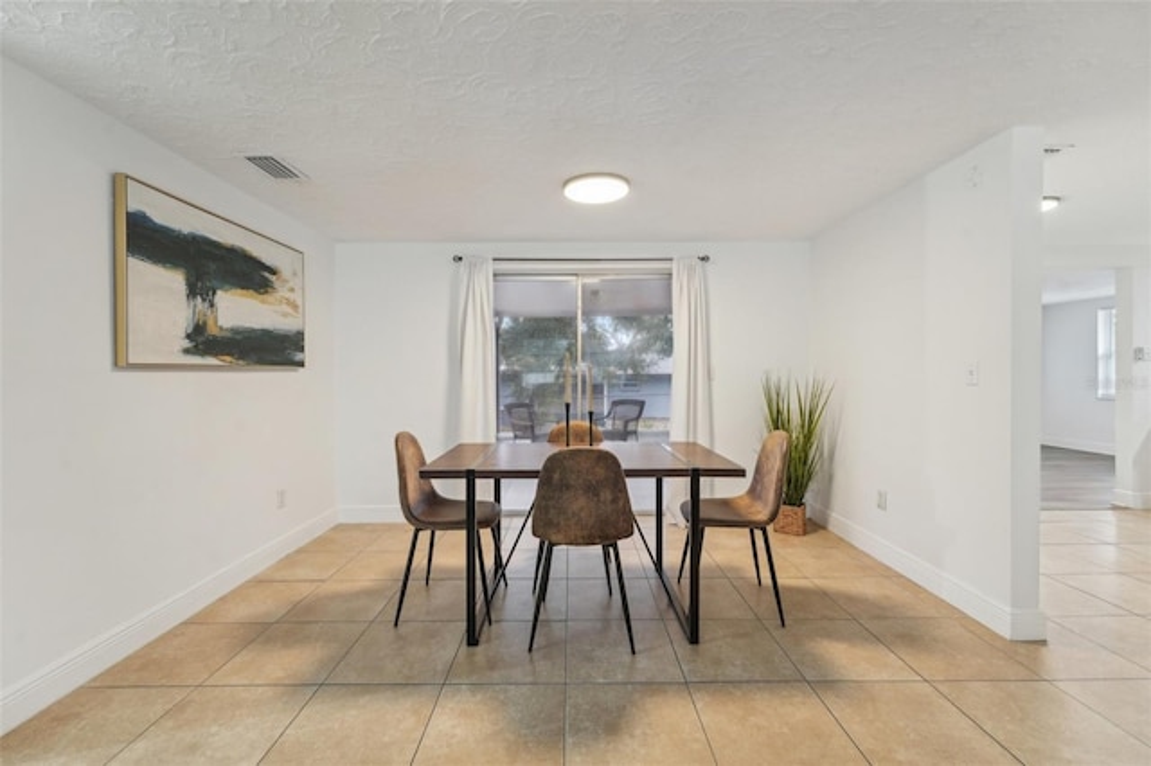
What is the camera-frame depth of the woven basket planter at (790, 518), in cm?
375.4
